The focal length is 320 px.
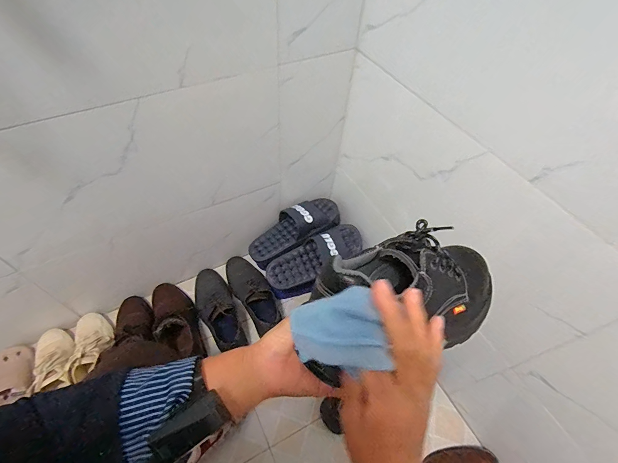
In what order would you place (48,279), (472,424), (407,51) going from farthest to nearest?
(472,424) → (48,279) → (407,51)

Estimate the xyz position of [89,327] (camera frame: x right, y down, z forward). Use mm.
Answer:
(-581, 253, 824)

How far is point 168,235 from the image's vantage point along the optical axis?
79.4 centimetres

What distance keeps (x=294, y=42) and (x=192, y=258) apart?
61.3cm

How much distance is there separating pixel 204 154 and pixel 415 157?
16.61 inches

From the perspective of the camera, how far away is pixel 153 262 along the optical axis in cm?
84.7

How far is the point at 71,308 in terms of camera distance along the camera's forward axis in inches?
32.11

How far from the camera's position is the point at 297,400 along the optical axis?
0.785 metres

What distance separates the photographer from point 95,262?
2.462ft

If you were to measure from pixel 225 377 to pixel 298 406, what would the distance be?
0.518 metres

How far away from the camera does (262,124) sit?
676 millimetres

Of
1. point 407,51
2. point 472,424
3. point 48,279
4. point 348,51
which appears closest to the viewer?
point 407,51

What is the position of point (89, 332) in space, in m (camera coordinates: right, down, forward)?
(-0.574, 0.262, 0.814)

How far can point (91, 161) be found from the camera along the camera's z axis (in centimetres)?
56.4

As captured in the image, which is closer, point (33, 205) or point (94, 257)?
point (33, 205)

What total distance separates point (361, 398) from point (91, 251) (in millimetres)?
711

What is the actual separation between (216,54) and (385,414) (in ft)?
1.848

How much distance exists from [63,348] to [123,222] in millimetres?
397

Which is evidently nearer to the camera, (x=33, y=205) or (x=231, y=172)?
(x=33, y=205)

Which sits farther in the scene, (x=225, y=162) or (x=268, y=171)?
(x=268, y=171)

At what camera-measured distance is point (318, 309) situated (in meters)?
0.271

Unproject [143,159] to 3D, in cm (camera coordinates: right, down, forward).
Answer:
(-32.0, -13.9, 60.7)

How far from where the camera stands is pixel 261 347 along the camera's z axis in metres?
0.355
